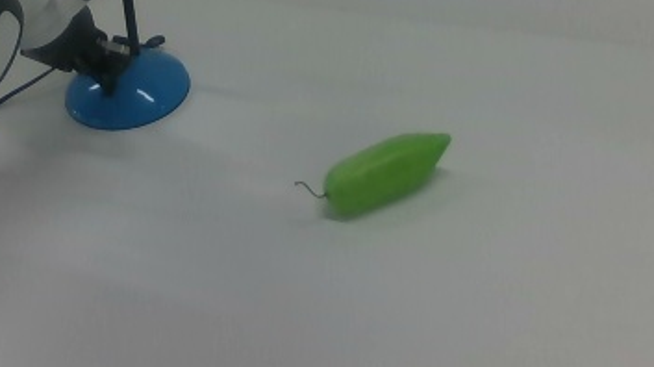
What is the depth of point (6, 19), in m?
0.93
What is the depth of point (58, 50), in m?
1.06
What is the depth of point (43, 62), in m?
1.08
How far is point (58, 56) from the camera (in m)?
1.07
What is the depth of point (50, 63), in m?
1.08
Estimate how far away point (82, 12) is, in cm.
107.0
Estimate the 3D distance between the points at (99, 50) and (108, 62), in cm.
6.0
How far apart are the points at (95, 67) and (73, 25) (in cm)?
10.0
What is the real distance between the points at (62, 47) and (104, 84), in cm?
14.7
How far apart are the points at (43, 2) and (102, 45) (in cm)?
12.8
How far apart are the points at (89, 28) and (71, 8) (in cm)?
6.3
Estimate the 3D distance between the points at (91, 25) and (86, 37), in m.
0.01
